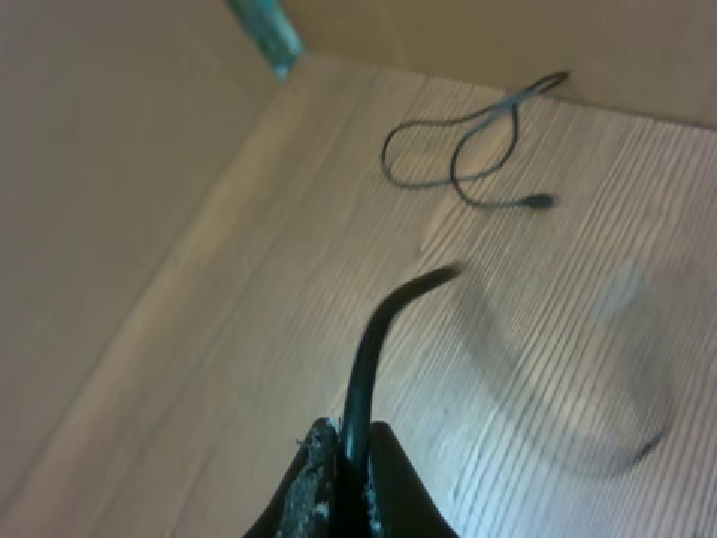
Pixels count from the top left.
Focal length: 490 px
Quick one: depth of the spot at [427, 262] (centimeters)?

Approx. 59.9cm

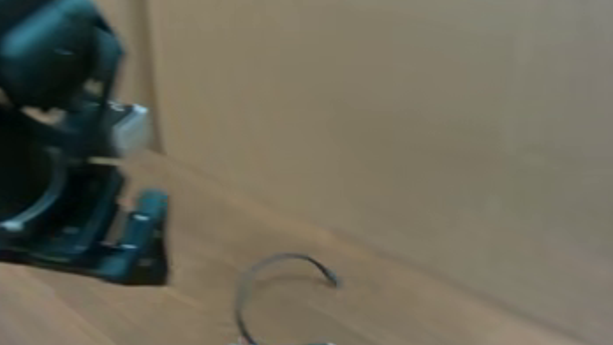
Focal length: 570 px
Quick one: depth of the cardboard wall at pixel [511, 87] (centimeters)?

Approx. 67.0cm

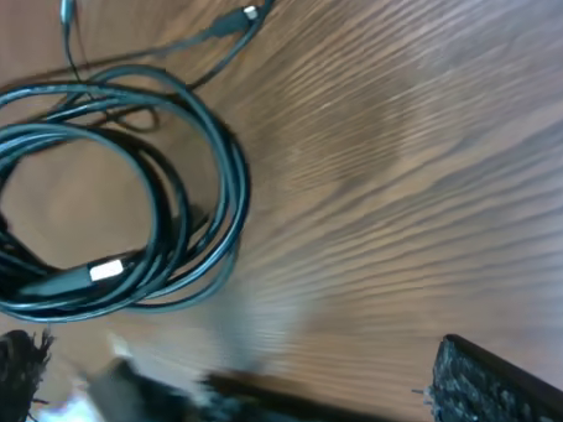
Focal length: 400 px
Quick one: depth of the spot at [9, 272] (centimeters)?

Approx. 16.6cm

